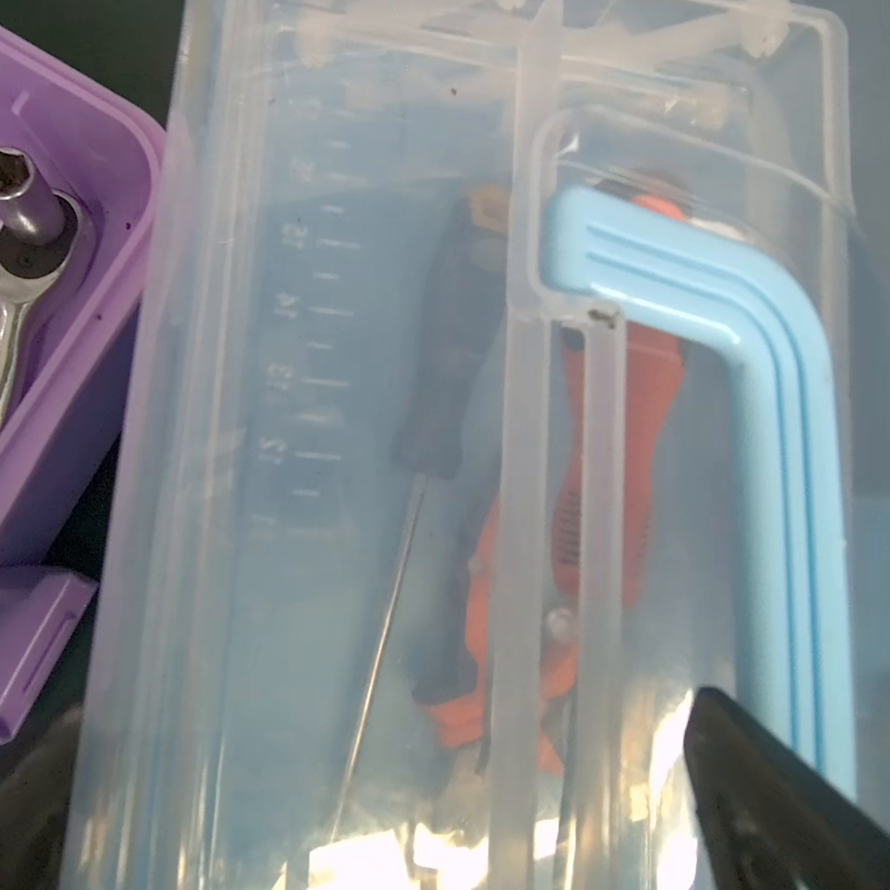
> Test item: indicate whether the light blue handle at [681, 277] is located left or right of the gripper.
Right!
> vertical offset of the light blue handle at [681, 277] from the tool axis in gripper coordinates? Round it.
The gripper should go 0.06 metres up.
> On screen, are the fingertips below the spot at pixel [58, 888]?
No.
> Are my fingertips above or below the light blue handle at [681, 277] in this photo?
The fingertips appear below the light blue handle at [681, 277] in the photo.
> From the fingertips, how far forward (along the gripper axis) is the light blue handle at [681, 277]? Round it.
0.03 metres along the approach axis.
